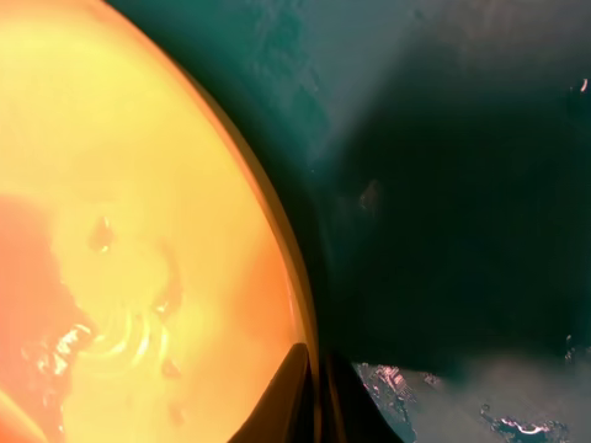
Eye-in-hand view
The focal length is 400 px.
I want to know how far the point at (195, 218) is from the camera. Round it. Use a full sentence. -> Seen from the camera, the point at (195, 218) lies at a depth of 4 in.
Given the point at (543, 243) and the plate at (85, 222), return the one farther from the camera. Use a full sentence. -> Between the plate at (85, 222) and the point at (543, 243), the one that lies farther from the camera is the plate at (85, 222).
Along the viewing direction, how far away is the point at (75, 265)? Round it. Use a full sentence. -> The distance from the camera to the point at (75, 265) is 5 in.
